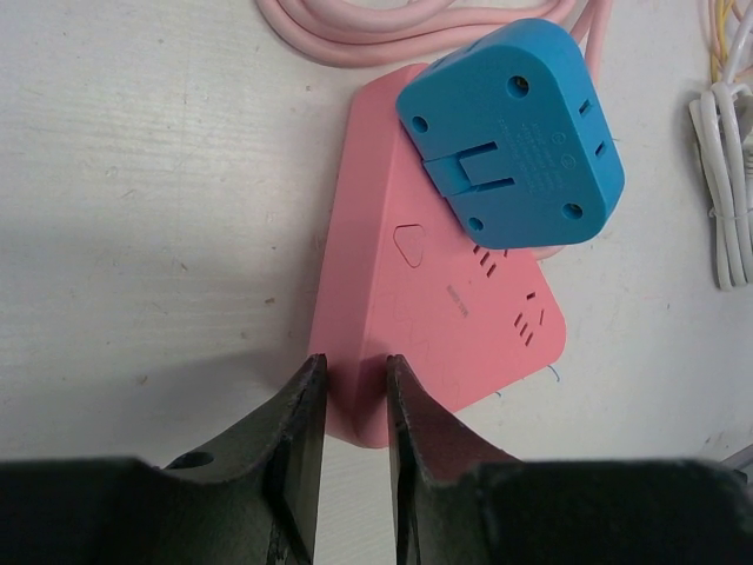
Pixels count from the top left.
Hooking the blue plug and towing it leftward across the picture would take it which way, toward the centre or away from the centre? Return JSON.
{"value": "toward the centre"}
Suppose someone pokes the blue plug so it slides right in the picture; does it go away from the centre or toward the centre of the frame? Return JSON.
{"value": "away from the centre"}
